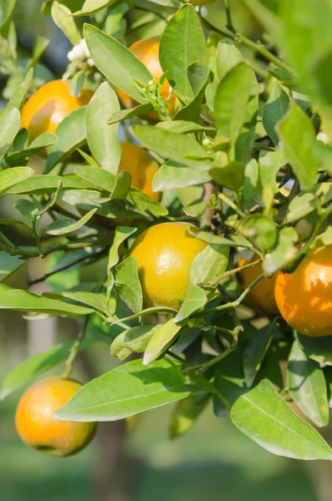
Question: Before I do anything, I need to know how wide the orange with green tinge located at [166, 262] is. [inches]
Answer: 2.2 inches.

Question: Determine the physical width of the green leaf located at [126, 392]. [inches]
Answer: 1.3 inches.

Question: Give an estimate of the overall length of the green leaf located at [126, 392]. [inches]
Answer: 3.7 inches.

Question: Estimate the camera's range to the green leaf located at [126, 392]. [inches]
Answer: 26.0 inches.

